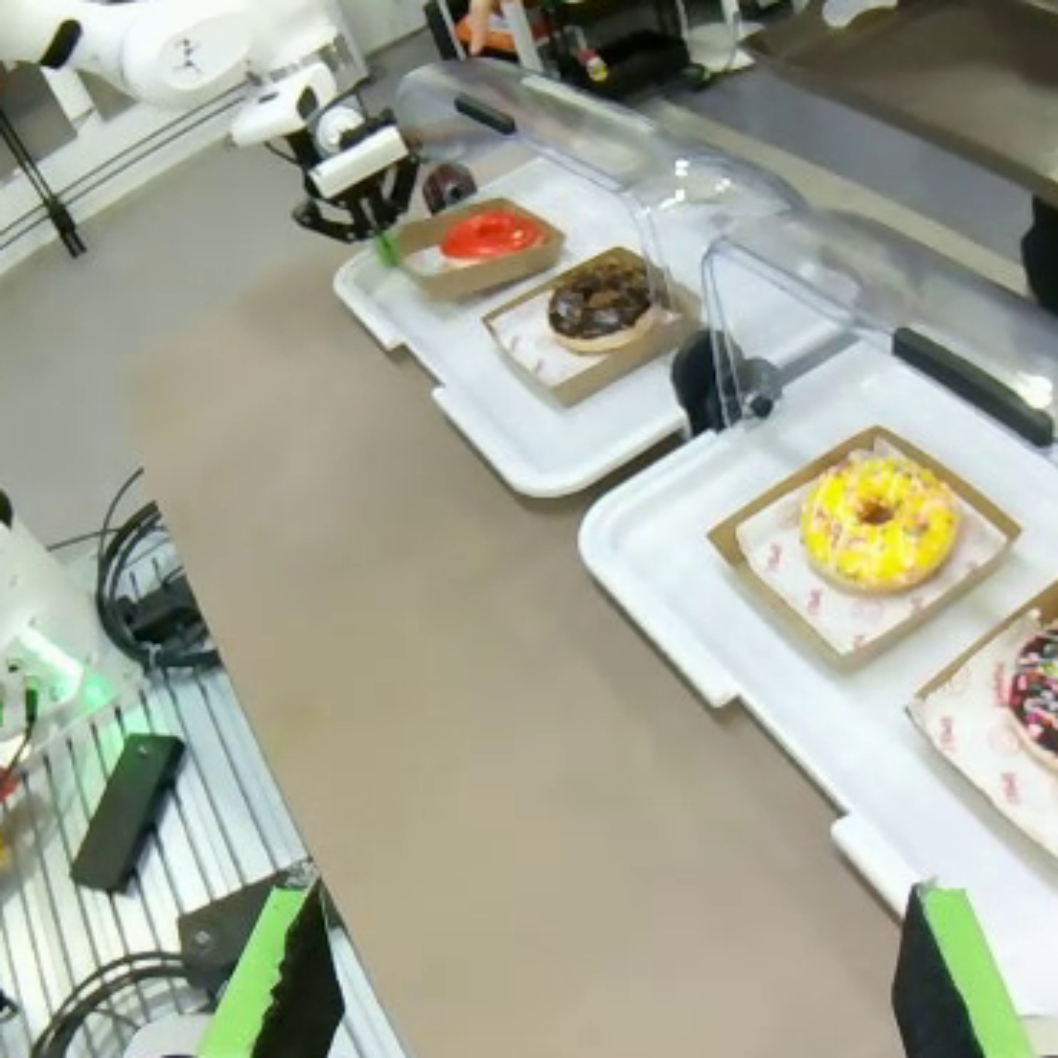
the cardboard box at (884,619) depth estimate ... 22.8 in.
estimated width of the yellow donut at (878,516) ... 3.6 in.
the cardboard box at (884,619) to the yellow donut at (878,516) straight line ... 2.6 in.
